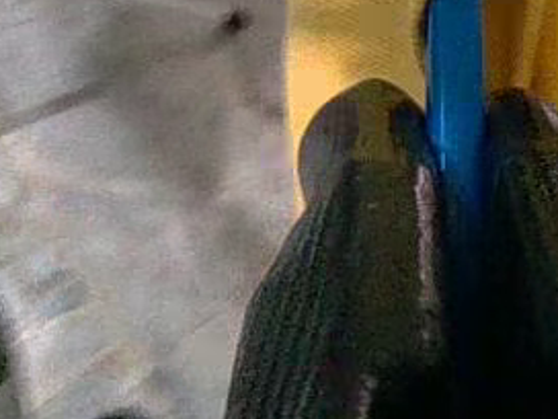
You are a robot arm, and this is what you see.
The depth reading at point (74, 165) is 98 centimetres.
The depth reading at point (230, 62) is 103 centimetres.
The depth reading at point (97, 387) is 85 centimetres.
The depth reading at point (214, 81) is 102 centimetres.
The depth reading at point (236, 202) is 94 centimetres.
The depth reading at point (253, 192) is 94 centimetres.
